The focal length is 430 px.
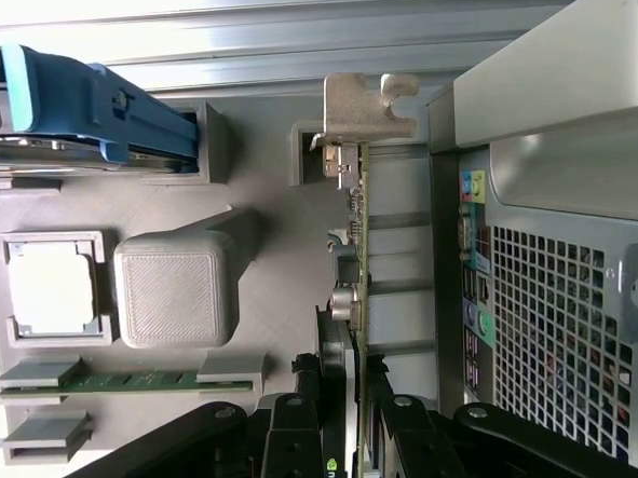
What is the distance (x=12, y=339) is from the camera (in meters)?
0.233

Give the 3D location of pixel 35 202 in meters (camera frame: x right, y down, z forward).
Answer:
(-0.160, -0.021, 0.236)

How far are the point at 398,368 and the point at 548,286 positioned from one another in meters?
0.132

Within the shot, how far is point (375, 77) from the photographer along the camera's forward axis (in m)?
0.241

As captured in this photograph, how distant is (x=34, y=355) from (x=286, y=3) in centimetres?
24.9

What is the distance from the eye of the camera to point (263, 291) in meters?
0.249

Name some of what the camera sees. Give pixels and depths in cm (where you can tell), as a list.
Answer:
- blue carrier (79, 107): 9.1 cm
- gpu (362, 247)

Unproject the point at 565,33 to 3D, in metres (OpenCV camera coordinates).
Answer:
(0.063, -0.052, 0.108)

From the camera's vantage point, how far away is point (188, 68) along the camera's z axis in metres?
0.238

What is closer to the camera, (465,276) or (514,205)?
(514,205)

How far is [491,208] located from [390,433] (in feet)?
0.442

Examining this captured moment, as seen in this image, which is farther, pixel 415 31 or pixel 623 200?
pixel 415 31

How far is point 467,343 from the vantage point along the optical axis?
0.239 metres

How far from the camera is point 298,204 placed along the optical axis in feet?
0.797

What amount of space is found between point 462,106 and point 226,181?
0.425 ft

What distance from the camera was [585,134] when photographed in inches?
4.92

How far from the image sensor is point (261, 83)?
0.240 metres

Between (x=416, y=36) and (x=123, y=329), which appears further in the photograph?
(x=416, y=36)
